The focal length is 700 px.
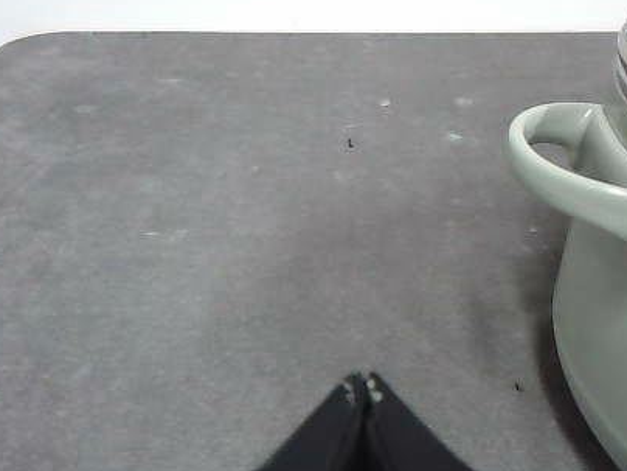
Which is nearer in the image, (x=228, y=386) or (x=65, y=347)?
(x=228, y=386)

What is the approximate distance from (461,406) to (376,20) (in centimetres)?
55.8

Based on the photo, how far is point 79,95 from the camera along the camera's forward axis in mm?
614

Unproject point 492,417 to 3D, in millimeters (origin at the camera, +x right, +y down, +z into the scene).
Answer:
(73, 74, 283)

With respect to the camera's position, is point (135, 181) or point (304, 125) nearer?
point (135, 181)

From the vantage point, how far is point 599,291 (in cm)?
22.6

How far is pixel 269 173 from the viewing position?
18.78 inches

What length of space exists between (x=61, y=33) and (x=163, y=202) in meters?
0.421

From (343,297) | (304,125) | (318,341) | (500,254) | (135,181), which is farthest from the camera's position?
(304,125)

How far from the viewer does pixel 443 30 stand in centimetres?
76.1

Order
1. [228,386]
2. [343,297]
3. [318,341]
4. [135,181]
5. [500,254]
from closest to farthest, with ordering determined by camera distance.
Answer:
[228,386], [318,341], [343,297], [500,254], [135,181]

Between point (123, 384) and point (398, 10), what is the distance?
0.564 meters

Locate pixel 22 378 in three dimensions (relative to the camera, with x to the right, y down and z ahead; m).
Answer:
(-0.125, 0.062, 0.315)

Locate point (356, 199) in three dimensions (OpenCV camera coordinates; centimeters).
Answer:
(2.7, -2.3, 44.3)

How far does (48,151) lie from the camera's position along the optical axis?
1.696 feet

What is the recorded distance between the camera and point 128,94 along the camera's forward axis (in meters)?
0.614

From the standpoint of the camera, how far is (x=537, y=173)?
20.0cm

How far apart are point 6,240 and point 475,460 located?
29.0 cm

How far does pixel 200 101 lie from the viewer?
595 mm

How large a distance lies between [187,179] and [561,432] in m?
0.293

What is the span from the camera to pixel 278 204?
0.440 m

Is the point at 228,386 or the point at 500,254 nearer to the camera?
the point at 228,386

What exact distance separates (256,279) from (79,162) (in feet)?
0.643
